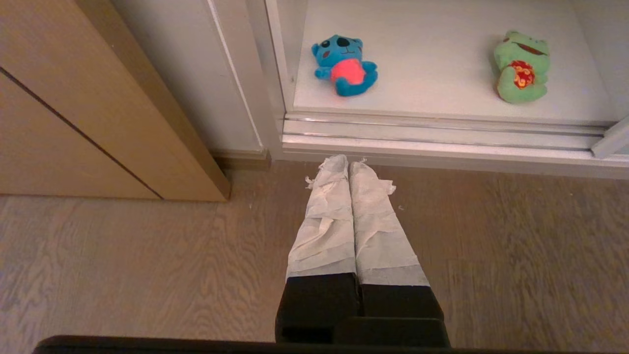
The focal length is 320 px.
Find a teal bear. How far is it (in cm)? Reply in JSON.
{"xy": [521, 54], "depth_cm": 71.4}
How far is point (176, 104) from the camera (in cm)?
47.4
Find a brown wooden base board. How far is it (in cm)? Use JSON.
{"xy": [232, 159], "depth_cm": 74.9}
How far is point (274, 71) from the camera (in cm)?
62.9
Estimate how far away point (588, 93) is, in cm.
75.4
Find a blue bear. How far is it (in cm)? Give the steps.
Pixel: (344, 69)
Opposite edges: (327, 39), (360, 93)
Size in pixels = sqrt((360 - 327)**2 + (93 - 39)**2) = 63 px
True size ~ 14.9 cm
Distance from the camera = focal length * true size / size in pixels = 320 * 14.9 / 63 = 75.7 cm
